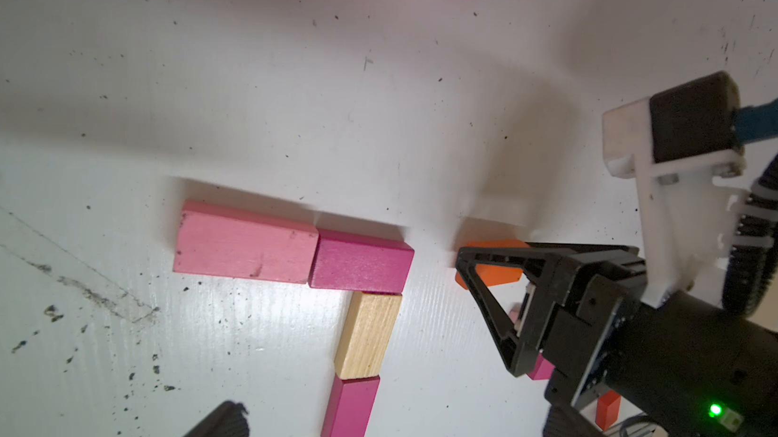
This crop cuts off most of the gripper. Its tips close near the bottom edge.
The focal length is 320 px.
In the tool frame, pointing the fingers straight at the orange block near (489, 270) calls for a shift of 67 millimetres right and 36 millimetres down.
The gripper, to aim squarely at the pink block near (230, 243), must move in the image up.
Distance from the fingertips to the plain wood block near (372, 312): 106 millimetres.
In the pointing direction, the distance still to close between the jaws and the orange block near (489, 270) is 135 millimetres.
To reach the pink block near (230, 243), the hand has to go left.
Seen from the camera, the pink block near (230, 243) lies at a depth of 146 millimetres.
